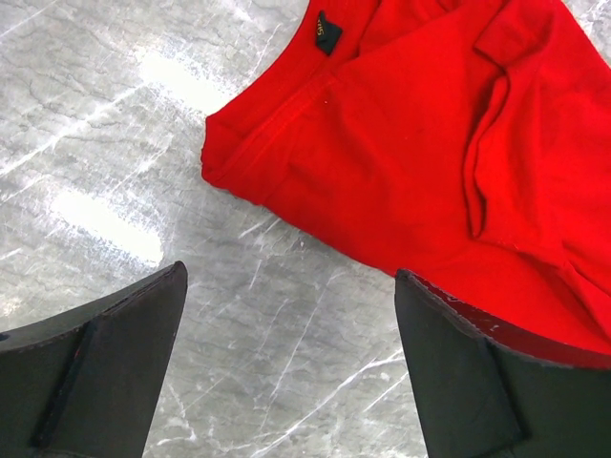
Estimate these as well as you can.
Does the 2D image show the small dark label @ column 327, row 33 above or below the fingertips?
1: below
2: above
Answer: 2: above
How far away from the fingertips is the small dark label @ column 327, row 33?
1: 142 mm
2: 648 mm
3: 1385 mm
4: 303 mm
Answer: 1: 142 mm
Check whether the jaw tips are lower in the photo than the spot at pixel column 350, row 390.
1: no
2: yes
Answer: 1: no
